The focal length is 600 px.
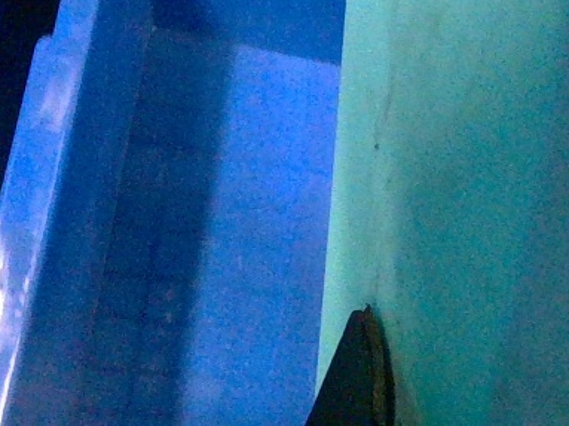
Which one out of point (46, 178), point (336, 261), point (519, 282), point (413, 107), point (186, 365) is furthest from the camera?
point (186, 365)

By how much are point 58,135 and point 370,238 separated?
0.184 meters

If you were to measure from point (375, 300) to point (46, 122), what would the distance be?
194 millimetres

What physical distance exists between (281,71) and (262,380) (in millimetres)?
215

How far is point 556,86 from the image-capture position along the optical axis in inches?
2.17

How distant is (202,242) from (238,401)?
10.5 centimetres

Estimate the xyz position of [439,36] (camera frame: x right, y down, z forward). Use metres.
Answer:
(0.020, -0.023, 0.077)

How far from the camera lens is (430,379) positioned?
71mm

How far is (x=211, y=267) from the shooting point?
40.5cm

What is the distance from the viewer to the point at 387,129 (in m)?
0.095

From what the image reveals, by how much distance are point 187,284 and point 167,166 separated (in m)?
0.080

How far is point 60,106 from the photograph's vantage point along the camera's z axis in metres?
0.249

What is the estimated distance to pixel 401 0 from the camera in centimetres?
9.1

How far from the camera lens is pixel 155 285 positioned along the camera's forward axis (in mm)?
396

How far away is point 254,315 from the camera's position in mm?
403

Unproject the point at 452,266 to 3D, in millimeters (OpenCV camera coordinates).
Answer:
(20, 6, 69)

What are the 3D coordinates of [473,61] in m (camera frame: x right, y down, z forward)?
(0.022, -0.018, 0.069)

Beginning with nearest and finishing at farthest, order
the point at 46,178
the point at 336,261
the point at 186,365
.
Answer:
the point at 336,261 → the point at 46,178 → the point at 186,365

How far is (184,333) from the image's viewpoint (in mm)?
393

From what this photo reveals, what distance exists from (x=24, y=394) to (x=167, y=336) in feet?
0.492

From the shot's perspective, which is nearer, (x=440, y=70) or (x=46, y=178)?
(x=440, y=70)

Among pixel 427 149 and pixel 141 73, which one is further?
pixel 141 73

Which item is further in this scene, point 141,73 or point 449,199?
point 141,73
